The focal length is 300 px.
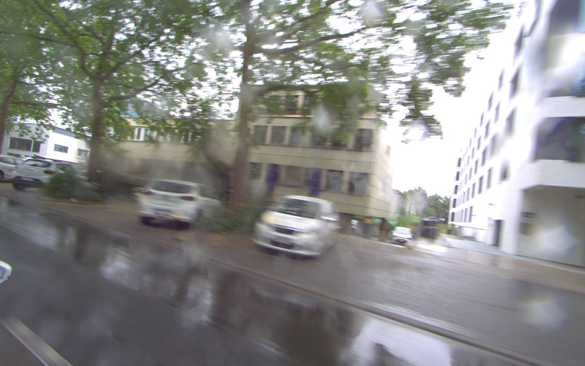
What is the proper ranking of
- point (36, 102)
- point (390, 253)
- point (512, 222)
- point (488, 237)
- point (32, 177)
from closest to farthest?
point (390, 253) < point (32, 177) < point (512, 222) < point (36, 102) < point (488, 237)

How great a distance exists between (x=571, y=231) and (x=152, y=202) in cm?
2052

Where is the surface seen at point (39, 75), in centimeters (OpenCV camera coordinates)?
(-1517, -664, 1794)

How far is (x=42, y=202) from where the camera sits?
35.1ft

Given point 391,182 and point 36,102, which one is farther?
point 391,182

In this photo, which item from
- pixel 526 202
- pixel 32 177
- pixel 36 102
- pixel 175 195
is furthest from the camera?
pixel 36 102

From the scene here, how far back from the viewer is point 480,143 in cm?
3944

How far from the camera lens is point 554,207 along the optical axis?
54.6ft

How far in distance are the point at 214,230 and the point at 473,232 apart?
112 ft

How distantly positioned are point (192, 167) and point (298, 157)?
11022 mm

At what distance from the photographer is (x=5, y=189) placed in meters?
13.8

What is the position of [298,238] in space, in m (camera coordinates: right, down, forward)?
(0.11, 1.05, 7.01)

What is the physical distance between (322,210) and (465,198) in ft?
161

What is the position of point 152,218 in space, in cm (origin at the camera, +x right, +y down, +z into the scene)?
(-423, 79, 901)

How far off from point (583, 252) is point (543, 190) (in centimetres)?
354

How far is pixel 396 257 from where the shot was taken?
968 cm

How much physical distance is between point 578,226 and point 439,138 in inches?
405

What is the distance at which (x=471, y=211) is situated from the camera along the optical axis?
131 ft

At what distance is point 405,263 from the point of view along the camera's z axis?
8.66m

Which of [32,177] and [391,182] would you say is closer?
[32,177]

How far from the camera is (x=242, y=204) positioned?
30.9 ft

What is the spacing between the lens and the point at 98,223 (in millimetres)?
8275

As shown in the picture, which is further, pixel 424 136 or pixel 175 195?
pixel 424 136
